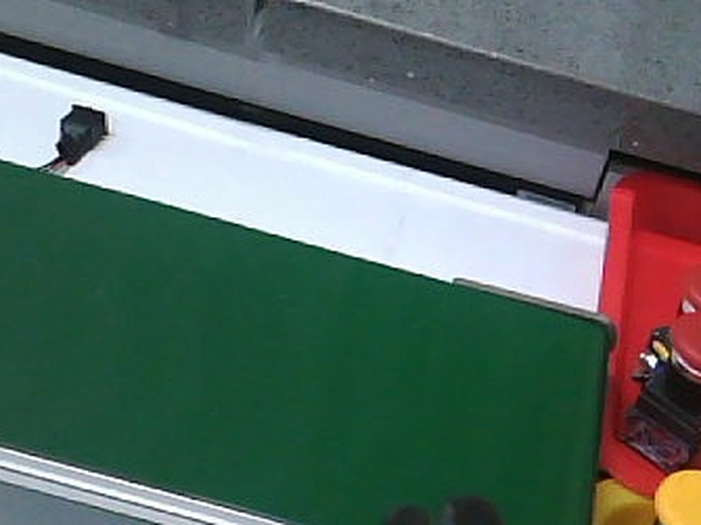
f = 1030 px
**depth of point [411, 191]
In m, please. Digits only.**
0.637

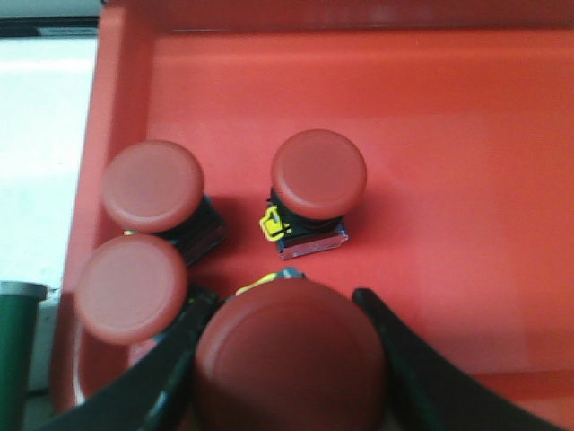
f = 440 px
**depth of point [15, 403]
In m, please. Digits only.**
0.156

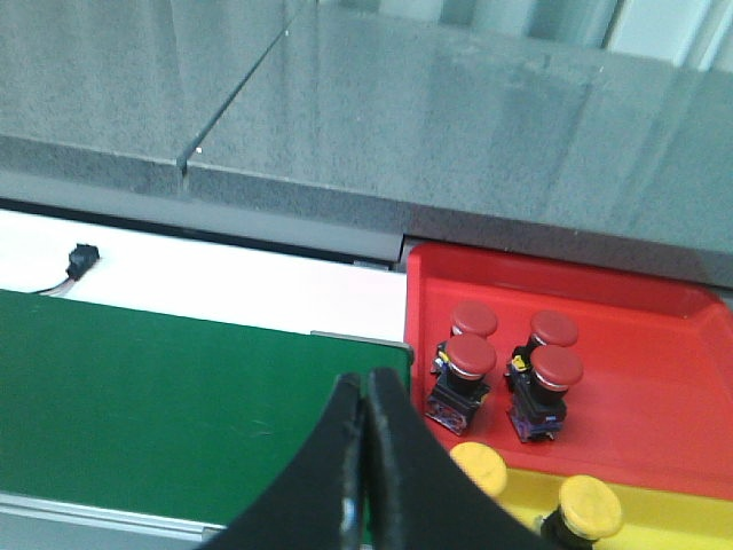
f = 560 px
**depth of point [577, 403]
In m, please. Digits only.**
0.489

